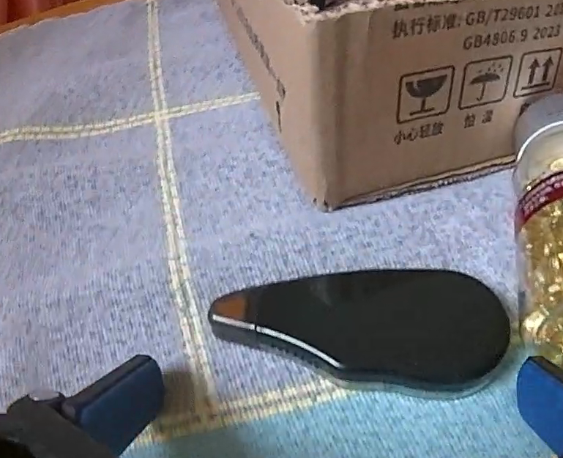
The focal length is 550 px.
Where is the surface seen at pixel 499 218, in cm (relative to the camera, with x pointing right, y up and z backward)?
(7.9, 0.4, -18.7)

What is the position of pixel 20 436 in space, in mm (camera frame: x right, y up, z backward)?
(-47, -36, -83)

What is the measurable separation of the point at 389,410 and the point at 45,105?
0.709 feet

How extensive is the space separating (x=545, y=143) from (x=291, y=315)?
0.320 feet

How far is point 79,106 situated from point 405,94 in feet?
0.535

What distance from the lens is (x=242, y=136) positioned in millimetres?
229

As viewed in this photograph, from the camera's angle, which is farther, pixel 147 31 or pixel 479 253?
pixel 147 31

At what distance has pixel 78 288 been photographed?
17.7 cm

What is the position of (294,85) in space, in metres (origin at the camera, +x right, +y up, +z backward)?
(0.004, 0.046, -0.172)

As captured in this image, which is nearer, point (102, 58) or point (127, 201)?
point (127, 201)

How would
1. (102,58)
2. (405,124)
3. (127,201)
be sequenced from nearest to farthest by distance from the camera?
(405,124) → (127,201) → (102,58)

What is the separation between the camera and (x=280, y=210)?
19.6 centimetres

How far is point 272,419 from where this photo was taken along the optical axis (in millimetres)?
144

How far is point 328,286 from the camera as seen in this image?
0.160 metres

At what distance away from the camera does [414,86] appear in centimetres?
16.4

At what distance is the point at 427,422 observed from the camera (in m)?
0.140

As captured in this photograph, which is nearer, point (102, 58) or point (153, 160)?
point (153, 160)

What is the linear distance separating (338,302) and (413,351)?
0.086ft

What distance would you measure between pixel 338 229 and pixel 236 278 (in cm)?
3.9

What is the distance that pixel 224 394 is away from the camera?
0.493 feet

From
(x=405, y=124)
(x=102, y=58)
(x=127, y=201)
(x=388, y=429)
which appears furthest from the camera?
(x=102, y=58)

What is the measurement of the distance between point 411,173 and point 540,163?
0.050m

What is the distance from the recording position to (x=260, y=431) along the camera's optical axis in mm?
142
